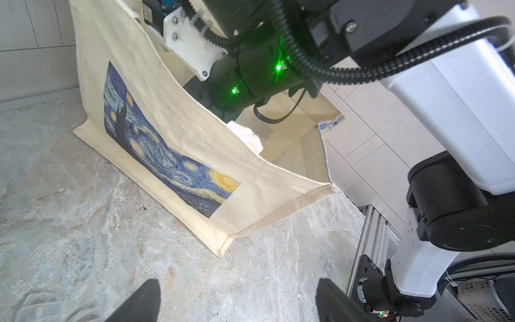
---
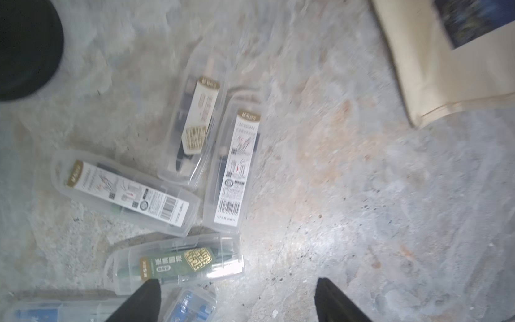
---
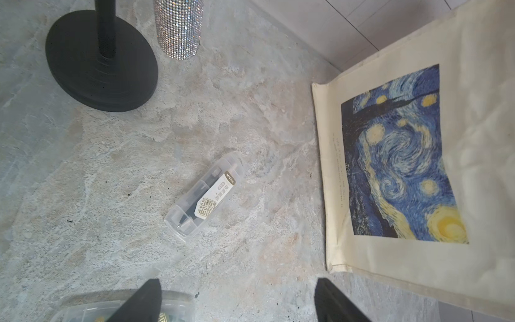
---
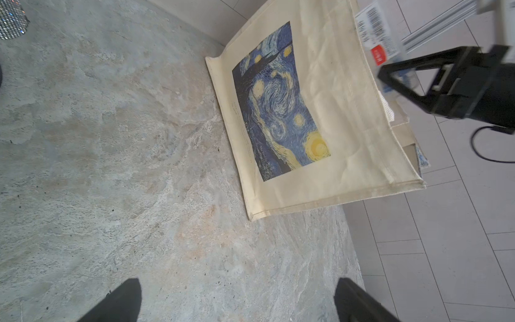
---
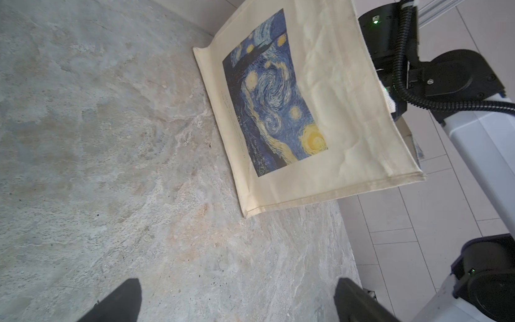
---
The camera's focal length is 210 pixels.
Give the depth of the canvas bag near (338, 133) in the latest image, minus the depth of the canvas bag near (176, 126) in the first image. 7.2 cm
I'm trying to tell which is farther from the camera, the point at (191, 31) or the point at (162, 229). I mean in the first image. The point at (162, 229)
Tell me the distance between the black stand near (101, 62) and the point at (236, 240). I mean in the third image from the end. 26.4 cm
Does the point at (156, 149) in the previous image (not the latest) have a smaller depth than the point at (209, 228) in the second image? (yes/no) No
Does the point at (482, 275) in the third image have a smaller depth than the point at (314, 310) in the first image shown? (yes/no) Yes
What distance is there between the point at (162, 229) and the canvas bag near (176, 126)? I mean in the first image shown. 22.4 cm
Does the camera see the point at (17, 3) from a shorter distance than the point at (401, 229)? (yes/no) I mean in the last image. Yes
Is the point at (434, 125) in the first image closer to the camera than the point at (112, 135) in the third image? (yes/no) Yes
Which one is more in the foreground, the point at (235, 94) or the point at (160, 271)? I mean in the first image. The point at (235, 94)
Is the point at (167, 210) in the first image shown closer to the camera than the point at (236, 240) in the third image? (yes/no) No
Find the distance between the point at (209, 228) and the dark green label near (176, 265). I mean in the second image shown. 4.7 cm
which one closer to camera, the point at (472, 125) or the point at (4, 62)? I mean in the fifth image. The point at (4, 62)
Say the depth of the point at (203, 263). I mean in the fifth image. 31.1 cm
